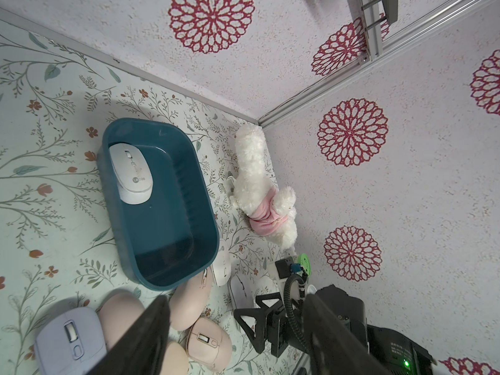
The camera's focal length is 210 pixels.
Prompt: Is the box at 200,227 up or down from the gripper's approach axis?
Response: down

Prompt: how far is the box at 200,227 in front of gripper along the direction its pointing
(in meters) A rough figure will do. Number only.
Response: 0.26

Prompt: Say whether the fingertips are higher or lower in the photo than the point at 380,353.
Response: higher

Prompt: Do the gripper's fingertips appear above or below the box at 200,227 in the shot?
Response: below

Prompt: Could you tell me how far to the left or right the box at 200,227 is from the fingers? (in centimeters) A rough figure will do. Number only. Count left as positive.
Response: 7

